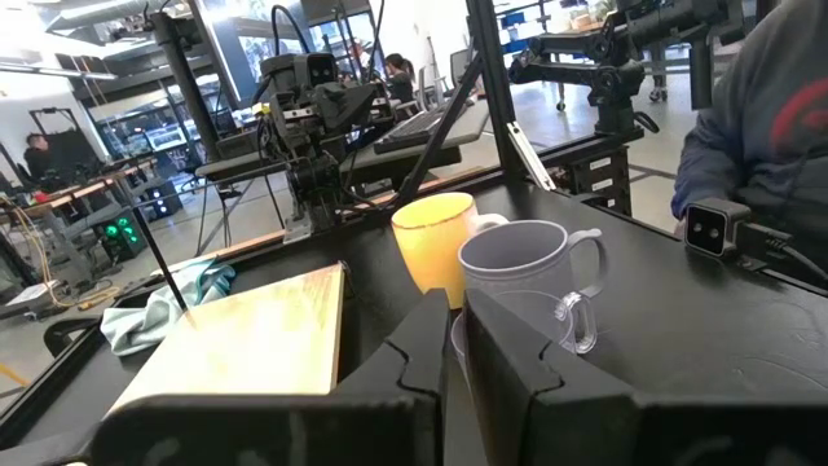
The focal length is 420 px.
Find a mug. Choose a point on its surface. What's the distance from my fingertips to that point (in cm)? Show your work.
Where the fingertips would meet: at (456, 310), depth ≈ 11.0 cm
Mug: at (437, 220), depth ≈ 38.9 cm
Forward = object depth - fingertip depth = 38.9 - 11.0 = 27.9 cm
Right of the fingertips ≈ 0.9 cm
Down from the fingertips ≈ -3.4 cm
Total distance = √(forward² + right² + down²) = √(27.9² + 0.9² + (-3.4)²) = 28.1 cm
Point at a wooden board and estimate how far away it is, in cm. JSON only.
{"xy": [251, 343], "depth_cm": 40.0}
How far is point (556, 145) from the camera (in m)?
0.849
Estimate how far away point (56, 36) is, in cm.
422.7
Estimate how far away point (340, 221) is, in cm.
77.1
